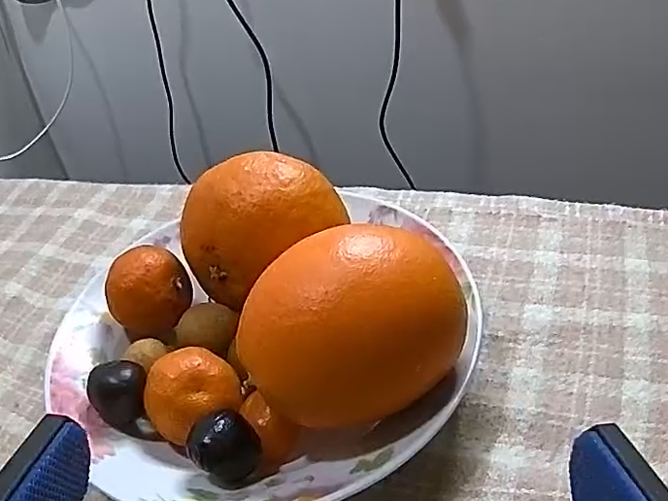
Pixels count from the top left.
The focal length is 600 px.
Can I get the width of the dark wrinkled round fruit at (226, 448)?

Approximately 2.5 cm

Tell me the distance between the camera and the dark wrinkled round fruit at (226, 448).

Approximately 18.5 cm

